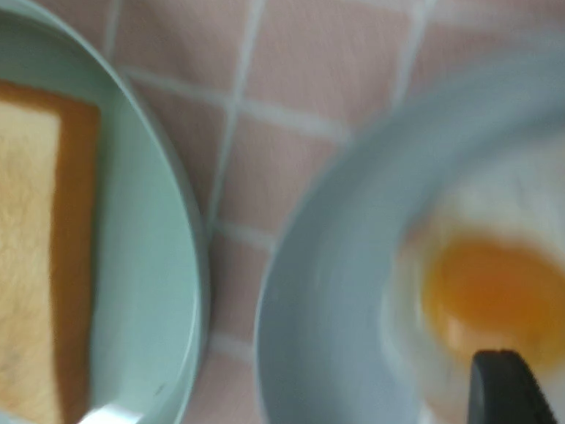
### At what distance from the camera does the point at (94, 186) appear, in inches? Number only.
9.1

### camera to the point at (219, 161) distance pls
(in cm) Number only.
21.2

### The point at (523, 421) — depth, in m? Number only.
0.084

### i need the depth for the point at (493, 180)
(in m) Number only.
0.172

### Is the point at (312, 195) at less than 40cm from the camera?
Yes

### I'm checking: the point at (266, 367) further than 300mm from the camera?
No

